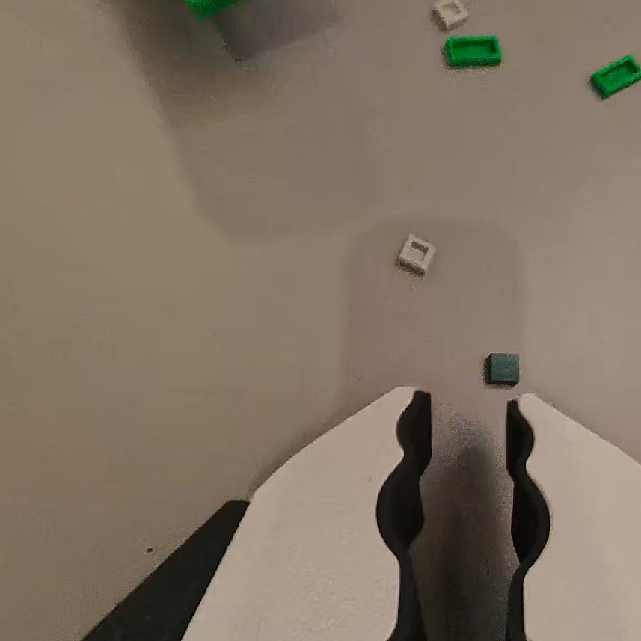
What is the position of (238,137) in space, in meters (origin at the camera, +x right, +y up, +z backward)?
(-0.018, 0.046, -0.188)

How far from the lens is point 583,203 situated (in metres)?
0.18

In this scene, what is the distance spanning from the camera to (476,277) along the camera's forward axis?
16.9 cm

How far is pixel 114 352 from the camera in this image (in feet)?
0.55

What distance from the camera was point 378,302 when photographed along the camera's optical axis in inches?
6.59

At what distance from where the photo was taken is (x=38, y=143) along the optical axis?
0.621ft

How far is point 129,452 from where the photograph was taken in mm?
156

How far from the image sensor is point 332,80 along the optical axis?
0.20 metres

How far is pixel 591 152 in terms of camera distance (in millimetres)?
183

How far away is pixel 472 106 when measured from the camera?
7.48 inches
